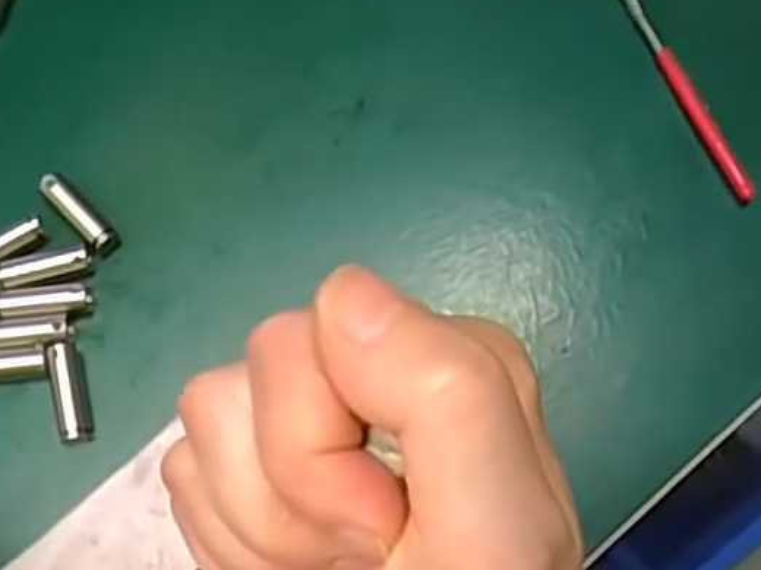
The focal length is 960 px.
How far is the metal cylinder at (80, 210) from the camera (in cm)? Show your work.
Edges: (44, 175), (112, 251)
Actual span ≈ 2.7 cm
Span in the image = √((112 − 44)² + (251 − 175)²) = 102 px
Depth = focal length × actual span / span in the image = 960 × 2.7 / 102 = 25.4 cm
